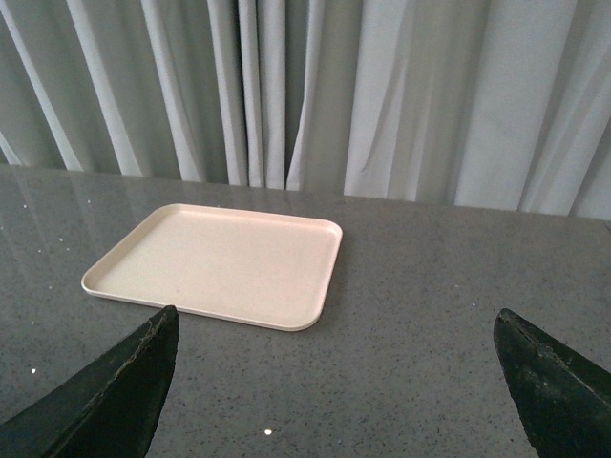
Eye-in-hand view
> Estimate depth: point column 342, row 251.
55 centimetres.
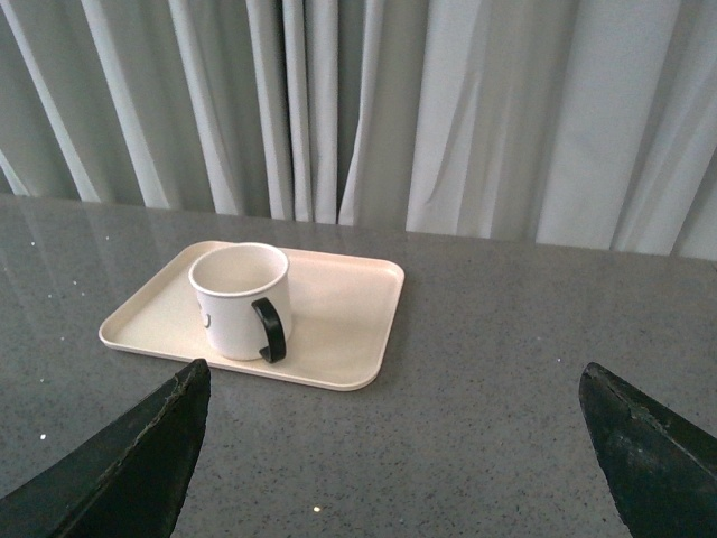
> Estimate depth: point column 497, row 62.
52 centimetres.
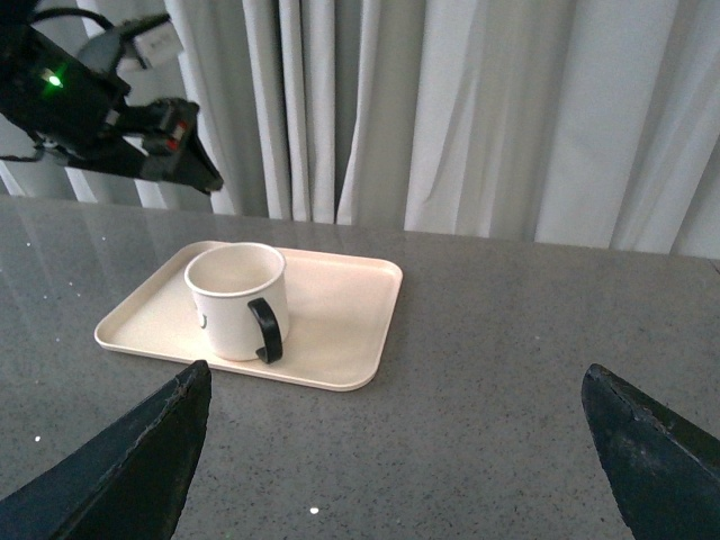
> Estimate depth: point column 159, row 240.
69 centimetres.
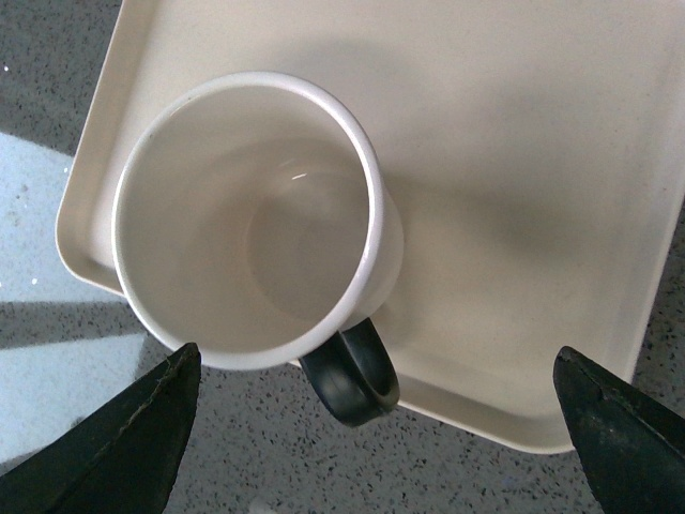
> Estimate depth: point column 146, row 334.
24 centimetres.
